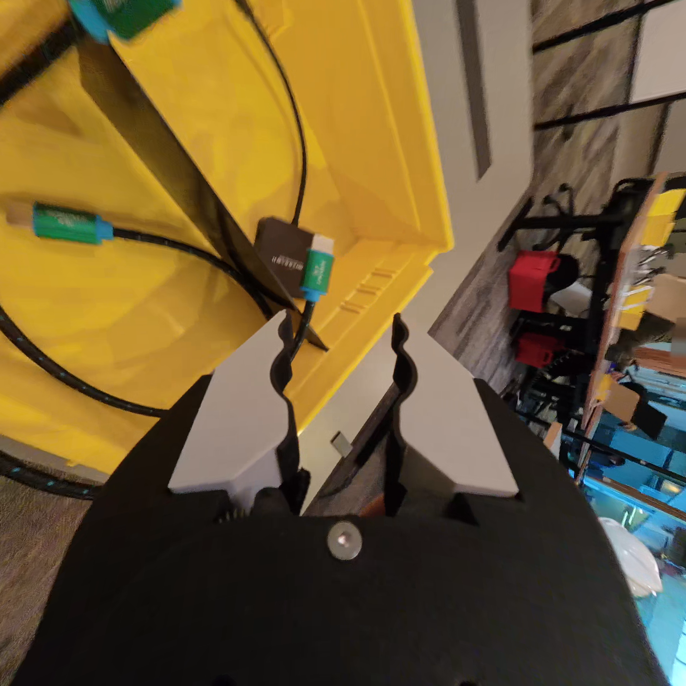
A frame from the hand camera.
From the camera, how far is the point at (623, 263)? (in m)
Approx. 1.602 m.
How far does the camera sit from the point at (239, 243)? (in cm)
Approx. 17.4 cm.
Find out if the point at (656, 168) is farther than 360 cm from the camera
Yes.
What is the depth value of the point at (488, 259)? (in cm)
Approx. 209.6 cm.
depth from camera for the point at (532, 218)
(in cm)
Approx. 211.4 cm.
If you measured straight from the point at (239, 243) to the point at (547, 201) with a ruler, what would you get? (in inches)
Approx. 123.6 in.
